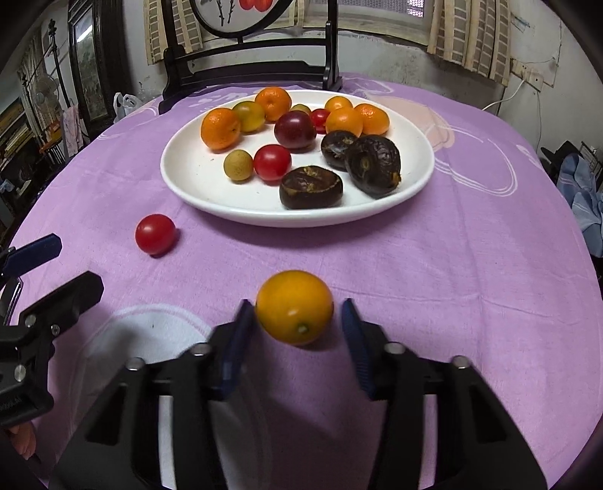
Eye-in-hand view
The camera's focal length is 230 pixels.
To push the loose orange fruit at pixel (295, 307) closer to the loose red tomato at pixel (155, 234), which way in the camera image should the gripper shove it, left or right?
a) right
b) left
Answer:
b)
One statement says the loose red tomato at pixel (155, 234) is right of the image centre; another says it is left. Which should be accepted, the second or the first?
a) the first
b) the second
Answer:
b)
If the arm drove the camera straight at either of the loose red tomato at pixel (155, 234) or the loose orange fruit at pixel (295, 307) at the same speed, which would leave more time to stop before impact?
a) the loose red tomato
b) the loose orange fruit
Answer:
a)
